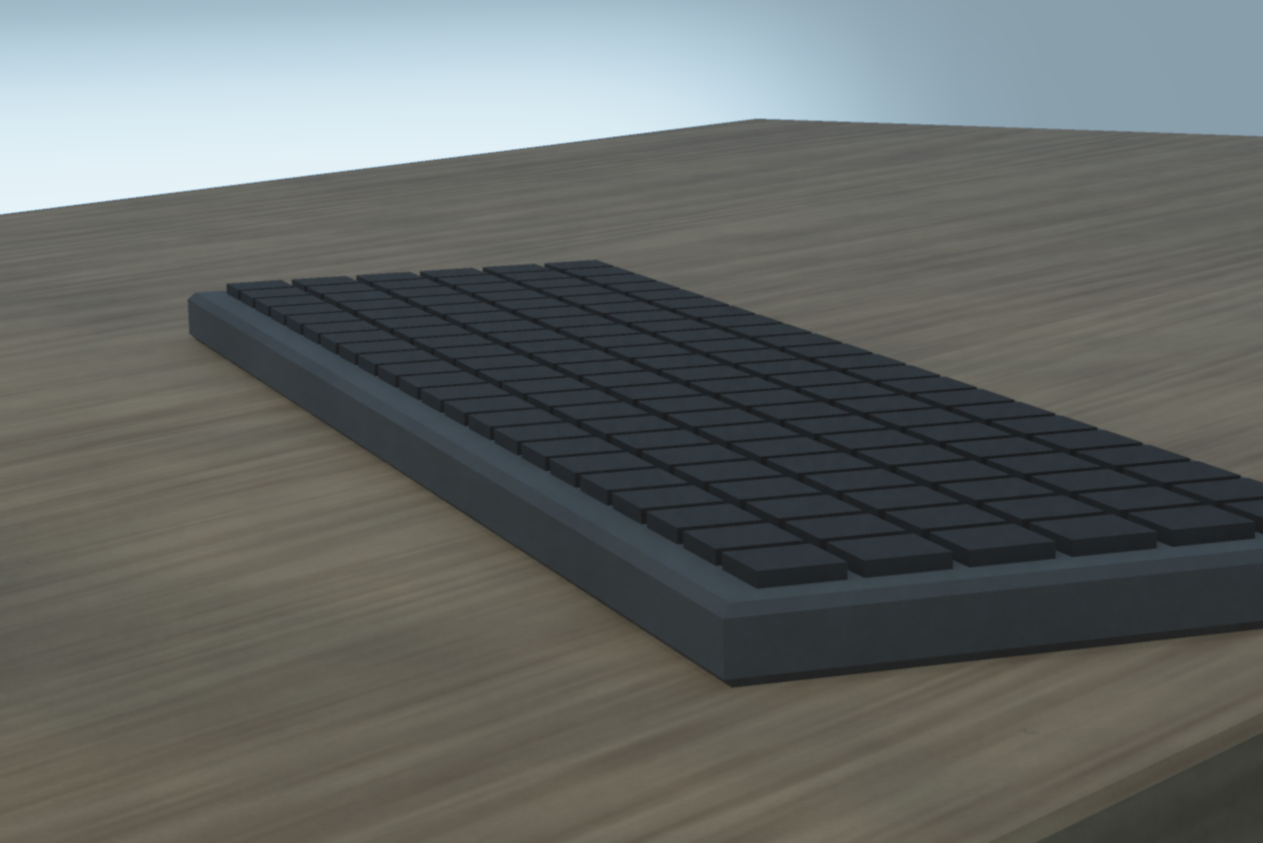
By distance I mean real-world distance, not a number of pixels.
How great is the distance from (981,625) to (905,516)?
0.04 meters

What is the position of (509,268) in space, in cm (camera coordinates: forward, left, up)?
(92.2, 3.6, 4.5)

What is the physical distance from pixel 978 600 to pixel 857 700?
32 millimetres

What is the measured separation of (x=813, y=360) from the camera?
0.74m

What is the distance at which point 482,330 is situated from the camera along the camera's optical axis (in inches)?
31.36

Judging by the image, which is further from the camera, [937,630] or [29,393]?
[29,393]

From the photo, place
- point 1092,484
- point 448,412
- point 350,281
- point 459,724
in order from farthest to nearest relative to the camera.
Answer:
point 350,281 > point 448,412 > point 1092,484 > point 459,724

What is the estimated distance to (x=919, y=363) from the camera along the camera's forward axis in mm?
837

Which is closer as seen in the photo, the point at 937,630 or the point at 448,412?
the point at 937,630

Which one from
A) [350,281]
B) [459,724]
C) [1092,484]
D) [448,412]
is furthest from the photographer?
[350,281]

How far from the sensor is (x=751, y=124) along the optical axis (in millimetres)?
1640

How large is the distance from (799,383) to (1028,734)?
233 millimetres

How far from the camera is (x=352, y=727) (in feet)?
1.61

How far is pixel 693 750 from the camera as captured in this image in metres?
0.47

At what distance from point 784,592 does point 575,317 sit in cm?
31.1

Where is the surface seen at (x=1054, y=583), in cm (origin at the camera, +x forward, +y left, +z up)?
(52.3, -7.0, -2.7)

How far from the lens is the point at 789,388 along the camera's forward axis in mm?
702

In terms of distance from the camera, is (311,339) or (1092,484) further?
(311,339)

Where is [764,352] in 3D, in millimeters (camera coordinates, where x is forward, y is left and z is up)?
(748, -31, 16)

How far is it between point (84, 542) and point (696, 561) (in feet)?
0.51

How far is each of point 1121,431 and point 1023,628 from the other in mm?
215

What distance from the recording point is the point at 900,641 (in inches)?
20.27

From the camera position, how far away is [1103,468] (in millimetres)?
603
